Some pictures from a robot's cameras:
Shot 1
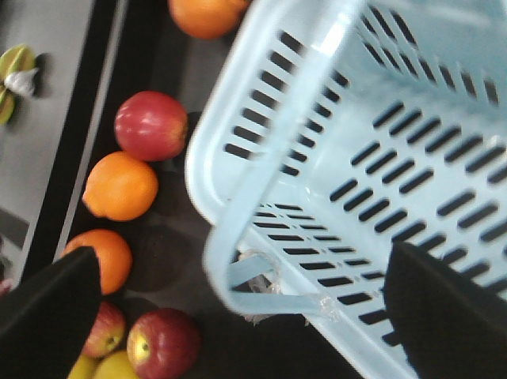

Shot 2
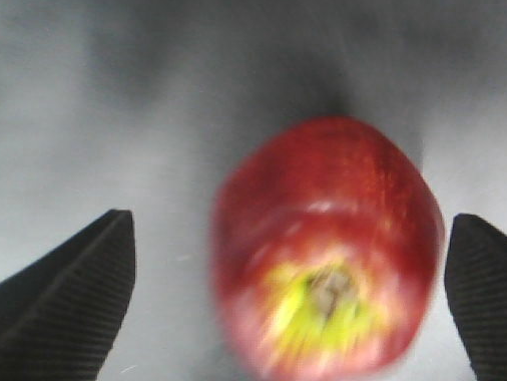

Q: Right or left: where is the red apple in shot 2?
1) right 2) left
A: 1)
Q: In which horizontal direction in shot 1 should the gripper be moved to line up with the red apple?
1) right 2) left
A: 2)
